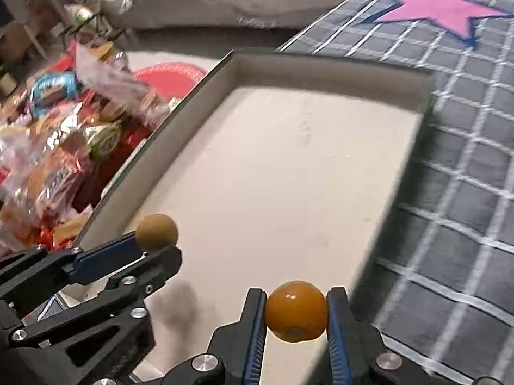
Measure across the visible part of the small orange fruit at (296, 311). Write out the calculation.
True size ≈ 2.1 cm
Opposite edges: (296, 280), (296, 341)
Size in pixels = 341 - 280 = 61 px
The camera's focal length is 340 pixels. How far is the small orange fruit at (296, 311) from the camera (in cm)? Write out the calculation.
Distance = focal length · true size / size in pixels = 340 · 2.1 / 61 = 11.7 cm
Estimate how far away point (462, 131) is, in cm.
23.9
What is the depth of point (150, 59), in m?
1.835
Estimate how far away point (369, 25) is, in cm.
36.2
